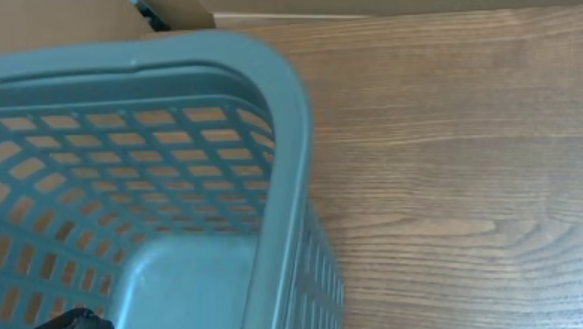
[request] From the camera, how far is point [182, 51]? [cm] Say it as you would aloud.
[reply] Twenty-six centimetres
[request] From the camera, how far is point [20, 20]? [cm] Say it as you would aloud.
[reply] Fifty-nine centimetres
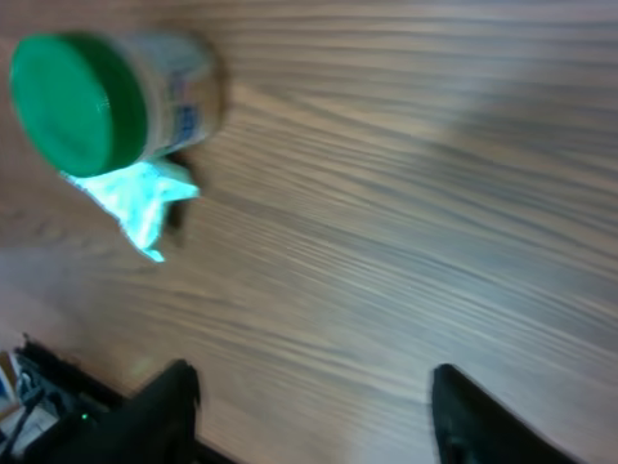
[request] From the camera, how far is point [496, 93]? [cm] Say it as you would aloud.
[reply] Eighteen centimetres
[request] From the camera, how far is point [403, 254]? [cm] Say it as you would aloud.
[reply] Twenty-four centimetres
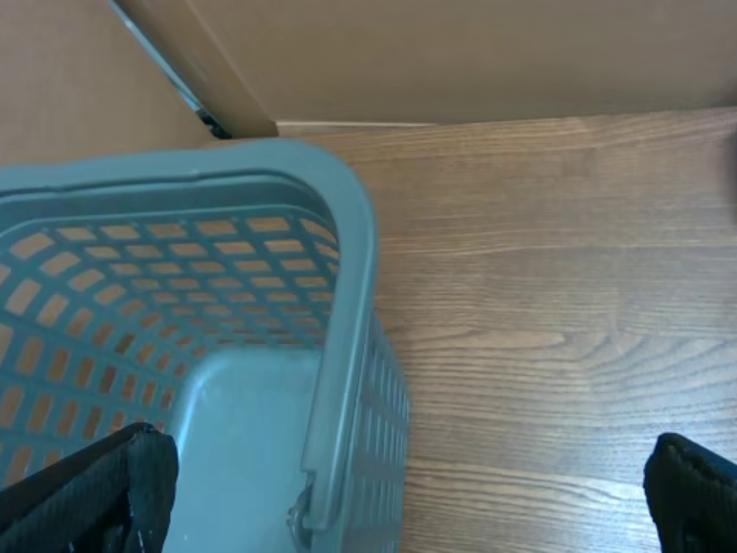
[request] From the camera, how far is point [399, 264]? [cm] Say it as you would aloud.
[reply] Fifty-three centimetres
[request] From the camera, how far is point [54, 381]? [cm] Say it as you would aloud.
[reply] Thirty-nine centimetres
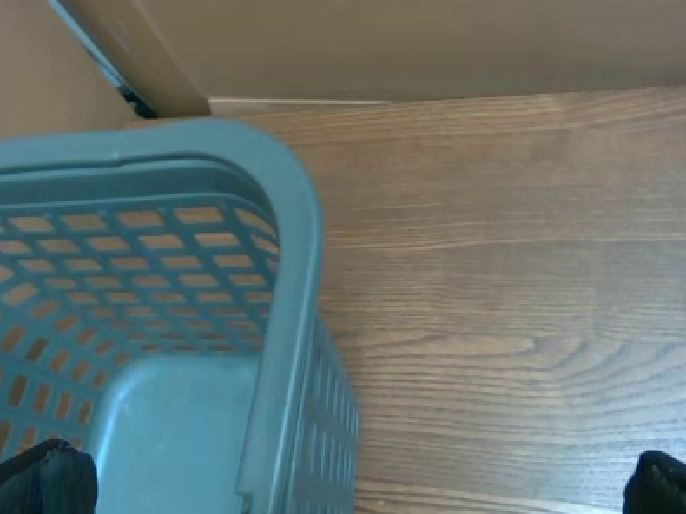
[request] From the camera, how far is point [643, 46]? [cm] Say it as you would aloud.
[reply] Fifty-one centimetres
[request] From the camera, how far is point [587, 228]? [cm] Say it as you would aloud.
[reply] Forty-eight centimetres
